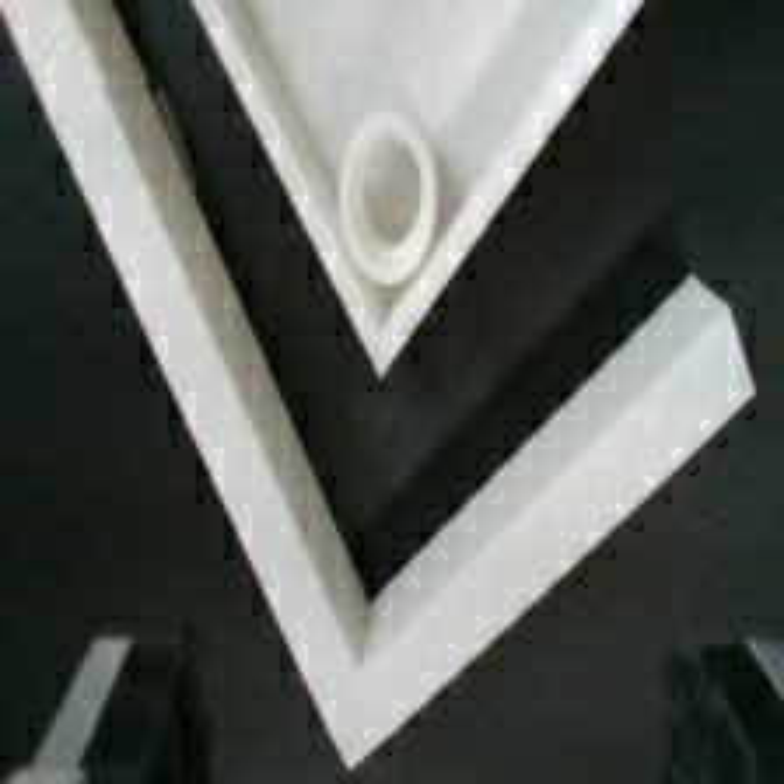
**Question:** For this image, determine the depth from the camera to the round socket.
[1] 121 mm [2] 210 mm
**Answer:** [2]

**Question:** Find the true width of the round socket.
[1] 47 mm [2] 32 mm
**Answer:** [2]

